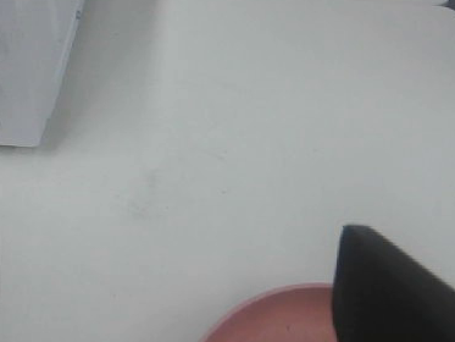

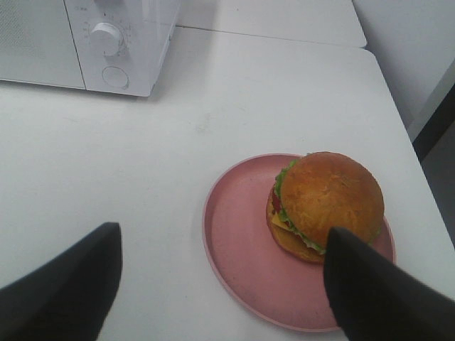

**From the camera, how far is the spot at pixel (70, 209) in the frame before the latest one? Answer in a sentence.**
It's roughly 44.0 cm from the lens.

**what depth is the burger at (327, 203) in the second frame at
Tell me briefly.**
Looks like 31.9 cm.

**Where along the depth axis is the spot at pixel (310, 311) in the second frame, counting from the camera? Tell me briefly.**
Roughly 33.6 cm from the viewpoint.

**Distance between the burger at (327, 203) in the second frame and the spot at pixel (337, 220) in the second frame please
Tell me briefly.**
Best guess: 1.7 cm.

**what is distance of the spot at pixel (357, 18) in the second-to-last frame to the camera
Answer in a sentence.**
The spot at pixel (357, 18) in the second-to-last frame sits about 60.6 cm away.

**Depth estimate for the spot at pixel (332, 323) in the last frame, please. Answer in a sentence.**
I'd say 32.9 cm.

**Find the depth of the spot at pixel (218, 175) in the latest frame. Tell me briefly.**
44.7 cm, roughly.

